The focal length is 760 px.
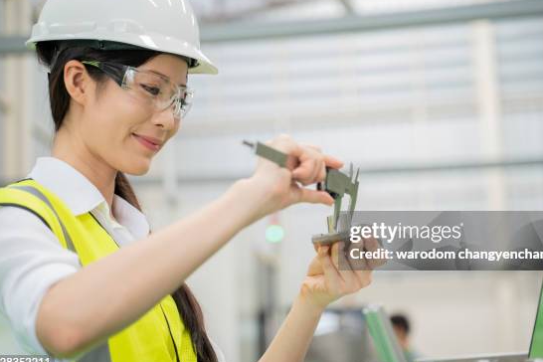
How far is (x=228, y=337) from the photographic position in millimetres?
6114

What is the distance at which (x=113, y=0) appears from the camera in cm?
120

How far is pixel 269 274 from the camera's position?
7.68 metres

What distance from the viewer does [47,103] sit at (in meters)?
1.39

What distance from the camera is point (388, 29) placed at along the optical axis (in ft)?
9.89

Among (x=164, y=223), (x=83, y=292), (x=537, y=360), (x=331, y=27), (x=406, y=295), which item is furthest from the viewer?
(x=406, y=295)

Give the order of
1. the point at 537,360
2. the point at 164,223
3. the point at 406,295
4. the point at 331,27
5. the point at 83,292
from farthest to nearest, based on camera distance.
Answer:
1. the point at 406,295
2. the point at 164,223
3. the point at 331,27
4. the point at 537,360
5. the point at 83,292

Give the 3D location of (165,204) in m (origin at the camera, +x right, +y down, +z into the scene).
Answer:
(-0.93, 0.21, 6.69)

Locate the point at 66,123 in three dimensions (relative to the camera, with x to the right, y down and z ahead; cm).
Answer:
(-35, -10, 128)

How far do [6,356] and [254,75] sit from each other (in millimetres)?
8081

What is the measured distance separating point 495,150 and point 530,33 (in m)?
1.41

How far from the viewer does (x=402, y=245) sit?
1.09 m

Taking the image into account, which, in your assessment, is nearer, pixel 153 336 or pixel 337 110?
pixel 153 336

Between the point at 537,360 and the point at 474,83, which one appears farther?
the point at 474,83

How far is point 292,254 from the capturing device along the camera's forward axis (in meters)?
8.23

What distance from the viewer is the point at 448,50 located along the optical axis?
8393 mm

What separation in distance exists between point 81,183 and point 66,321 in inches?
17.2

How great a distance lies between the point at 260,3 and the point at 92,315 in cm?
818

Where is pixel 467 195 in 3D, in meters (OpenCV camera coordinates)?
(2.15, 0.16, 8.23)

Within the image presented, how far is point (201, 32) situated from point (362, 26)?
2.13 ft

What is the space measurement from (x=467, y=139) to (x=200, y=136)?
302 centimetres

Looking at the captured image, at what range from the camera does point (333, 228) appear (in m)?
1.10

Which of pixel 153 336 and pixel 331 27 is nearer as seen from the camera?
pixel 153 336
